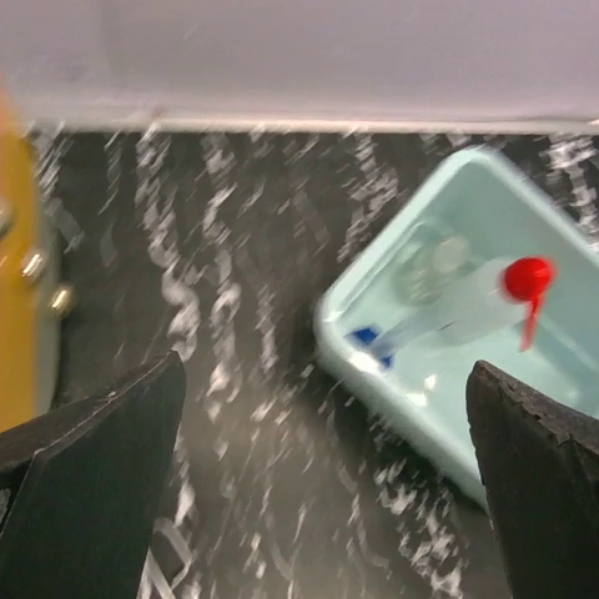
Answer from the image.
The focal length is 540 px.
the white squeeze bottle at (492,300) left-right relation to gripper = Right
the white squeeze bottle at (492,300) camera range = 0.450 meters
